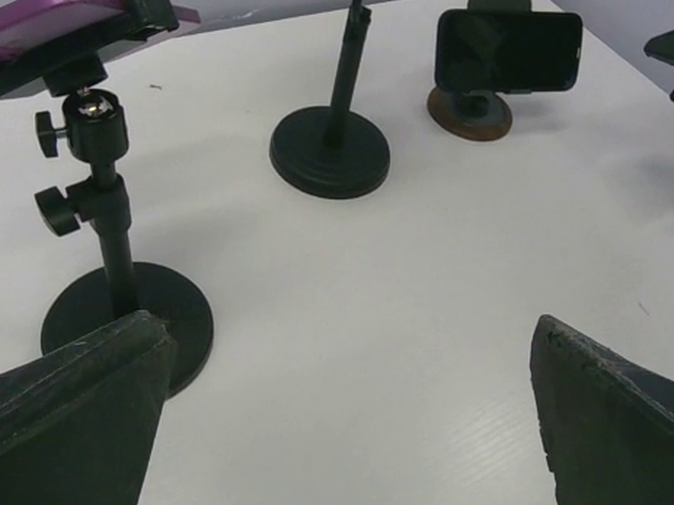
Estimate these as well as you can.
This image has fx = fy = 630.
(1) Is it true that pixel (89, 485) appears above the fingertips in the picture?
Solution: no
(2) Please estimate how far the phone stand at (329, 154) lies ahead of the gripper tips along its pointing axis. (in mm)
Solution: 347 mm
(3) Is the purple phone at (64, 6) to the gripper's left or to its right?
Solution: left
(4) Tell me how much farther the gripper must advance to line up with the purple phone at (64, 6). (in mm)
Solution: 133 mm
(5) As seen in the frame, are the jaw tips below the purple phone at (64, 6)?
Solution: yes
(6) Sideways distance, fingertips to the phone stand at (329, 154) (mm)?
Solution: 33 mm to the left
